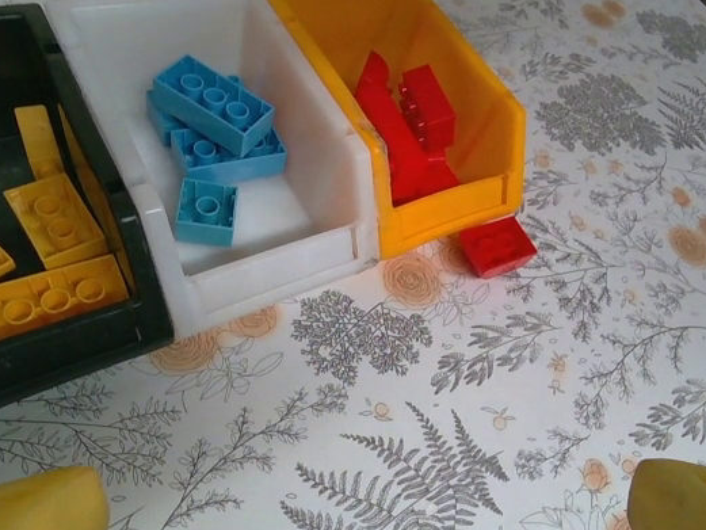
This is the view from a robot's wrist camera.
In real life, the blue brick at column 236, row 122 is about 6.8 centimetres long.
